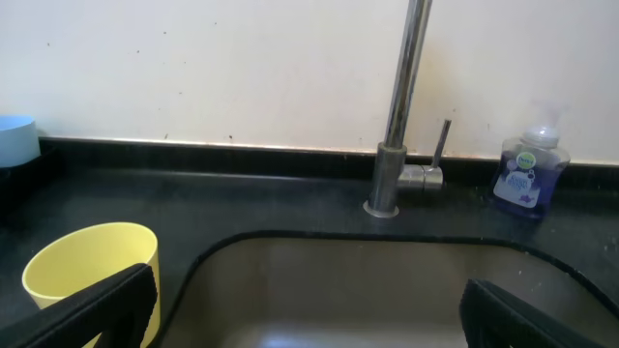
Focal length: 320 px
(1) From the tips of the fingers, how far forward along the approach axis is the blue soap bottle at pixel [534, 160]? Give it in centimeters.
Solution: Looks like 31.6 centimeters.
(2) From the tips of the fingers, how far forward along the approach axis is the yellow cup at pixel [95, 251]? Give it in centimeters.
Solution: Looks like 11.7 centimeters.
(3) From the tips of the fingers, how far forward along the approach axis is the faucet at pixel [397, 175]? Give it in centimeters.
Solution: Looks like 29.1 centimeters.
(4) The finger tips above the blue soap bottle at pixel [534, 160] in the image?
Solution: No.
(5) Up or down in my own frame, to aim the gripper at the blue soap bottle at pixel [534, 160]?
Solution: Move down.
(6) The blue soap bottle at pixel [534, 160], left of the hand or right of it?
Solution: I'd say right.
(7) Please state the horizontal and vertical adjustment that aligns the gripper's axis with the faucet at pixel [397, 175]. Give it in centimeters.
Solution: In the gripper frame, pointing the fingers straight at the faucet at pixel [397, 175] calls for a shift of 10.8 centimeters to the right and 11.4 centimeters down.
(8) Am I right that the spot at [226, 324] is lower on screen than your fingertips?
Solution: Yes.
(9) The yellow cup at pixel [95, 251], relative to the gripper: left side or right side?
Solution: Left, judging by the image.
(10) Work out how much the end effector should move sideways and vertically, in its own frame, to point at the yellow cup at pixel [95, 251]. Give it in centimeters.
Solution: Go 16.9 centimeters to the left and 9.2 centimeters down.
